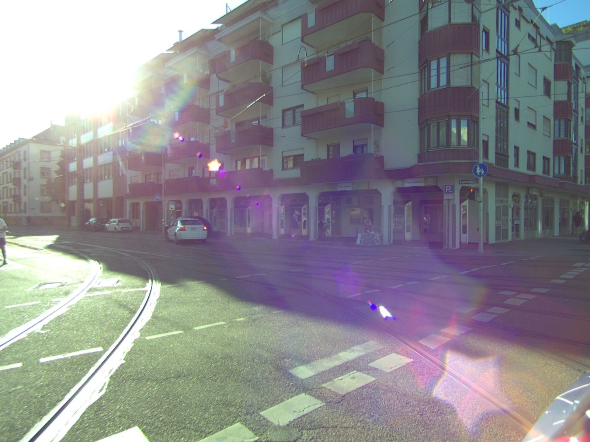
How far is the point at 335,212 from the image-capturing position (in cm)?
2689

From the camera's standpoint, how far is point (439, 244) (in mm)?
18706

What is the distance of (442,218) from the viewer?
21.6 meters

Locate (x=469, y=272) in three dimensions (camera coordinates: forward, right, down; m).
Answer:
(10.21, 4.71, 1.34)

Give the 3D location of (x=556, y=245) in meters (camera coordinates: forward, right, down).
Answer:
(18.28, 12.46, 1.13)

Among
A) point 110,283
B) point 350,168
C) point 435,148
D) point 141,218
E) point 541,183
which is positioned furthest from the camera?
point 141,218

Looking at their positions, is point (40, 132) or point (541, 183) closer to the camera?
point (541, 183)

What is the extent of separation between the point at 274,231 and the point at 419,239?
9345mm

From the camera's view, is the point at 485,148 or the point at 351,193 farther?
the point at 351,193

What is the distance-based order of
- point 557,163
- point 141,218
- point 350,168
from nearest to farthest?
point 350,168 → point 557,163 → point 141,218

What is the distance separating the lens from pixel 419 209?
74.9 ft

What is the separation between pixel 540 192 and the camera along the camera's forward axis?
25.8m

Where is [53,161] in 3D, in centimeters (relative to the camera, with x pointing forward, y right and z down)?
(6788, -4659, -1097)

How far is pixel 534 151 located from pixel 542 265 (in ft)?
59.6

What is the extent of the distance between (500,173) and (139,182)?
32.9 metres

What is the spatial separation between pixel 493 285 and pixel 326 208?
18965mm

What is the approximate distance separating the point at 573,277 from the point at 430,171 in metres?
8.77

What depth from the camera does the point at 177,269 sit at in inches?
413

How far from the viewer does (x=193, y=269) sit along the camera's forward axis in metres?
10.6

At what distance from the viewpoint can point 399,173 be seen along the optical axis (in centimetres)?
1888

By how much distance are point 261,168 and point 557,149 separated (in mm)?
22476

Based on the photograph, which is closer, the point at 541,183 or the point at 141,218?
the point at 541,183

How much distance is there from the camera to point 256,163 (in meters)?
26.8
